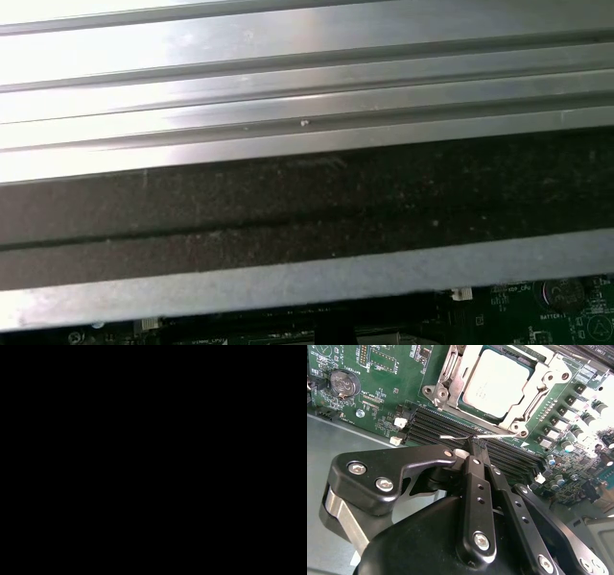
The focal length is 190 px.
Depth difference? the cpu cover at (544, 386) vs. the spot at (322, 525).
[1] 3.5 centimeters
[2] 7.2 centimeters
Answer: 1
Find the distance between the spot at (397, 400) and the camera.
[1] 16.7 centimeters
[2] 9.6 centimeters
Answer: 1
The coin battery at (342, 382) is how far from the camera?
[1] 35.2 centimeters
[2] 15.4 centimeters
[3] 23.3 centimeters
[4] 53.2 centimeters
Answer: 2
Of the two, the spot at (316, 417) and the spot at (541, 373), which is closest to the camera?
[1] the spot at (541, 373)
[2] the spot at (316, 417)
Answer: 1
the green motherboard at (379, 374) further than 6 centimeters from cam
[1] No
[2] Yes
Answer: 2
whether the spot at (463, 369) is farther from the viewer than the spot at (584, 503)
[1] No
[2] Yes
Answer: 1
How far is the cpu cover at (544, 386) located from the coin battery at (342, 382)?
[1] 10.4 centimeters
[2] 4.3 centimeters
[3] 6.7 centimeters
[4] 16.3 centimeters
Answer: 4
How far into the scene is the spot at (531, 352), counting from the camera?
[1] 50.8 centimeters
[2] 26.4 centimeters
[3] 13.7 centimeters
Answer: 3
